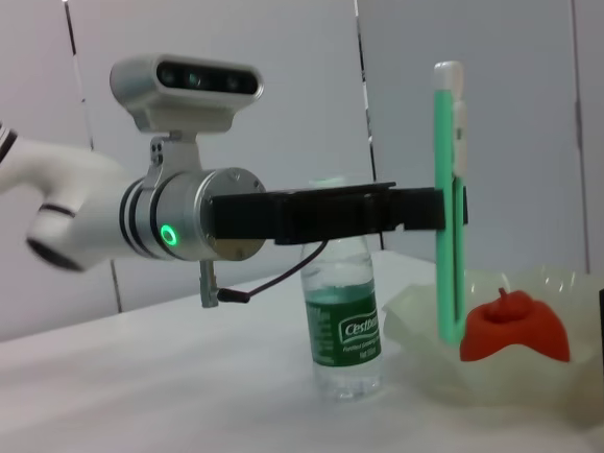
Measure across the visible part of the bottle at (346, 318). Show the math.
Physical size ≈ 5.6 cm
Opposite edges: (309, 324), (376, 315)
Size in pixels = sqrt((376 - 309)^2 + (324 - 315)^2) = 68 px
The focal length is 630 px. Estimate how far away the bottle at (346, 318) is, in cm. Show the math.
Distance = focal length * physical size / size in pixels = 630 * 5.6 / 68 = 51.9 cm
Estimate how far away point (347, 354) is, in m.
0.52
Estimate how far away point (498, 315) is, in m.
0.51
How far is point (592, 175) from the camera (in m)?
0.64
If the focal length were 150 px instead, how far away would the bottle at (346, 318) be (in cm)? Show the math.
Distance = focal length * physical size / size in pixels = 150 * 5.6 / 68 = 12.4 cm
